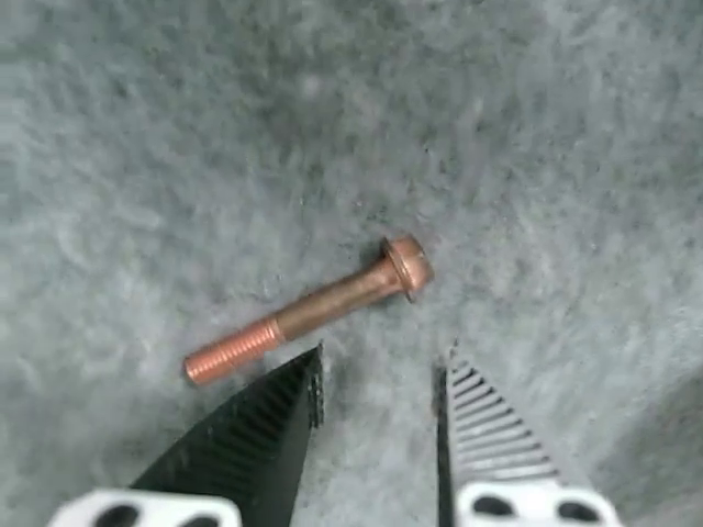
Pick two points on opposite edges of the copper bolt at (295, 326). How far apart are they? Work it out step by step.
Actual size ≈ 8.0 cm
Endpoints: (195, 383), (424, 253)
Size in pixels = √((424 - 195)² + (383 - 253)²) = 263 px
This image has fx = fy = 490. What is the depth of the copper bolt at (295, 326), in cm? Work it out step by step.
Depth = focal length × actual size / size in pixels = 490 × 8.0 / 263 = 14.9 cm
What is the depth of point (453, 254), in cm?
15.7
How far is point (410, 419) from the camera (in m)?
0.18
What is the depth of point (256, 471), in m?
0.09
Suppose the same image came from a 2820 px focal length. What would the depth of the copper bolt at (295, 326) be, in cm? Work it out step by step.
Depth = focal length × actual size / size in pixels = 2820 × 8.0 / 263 = 85.8 cm
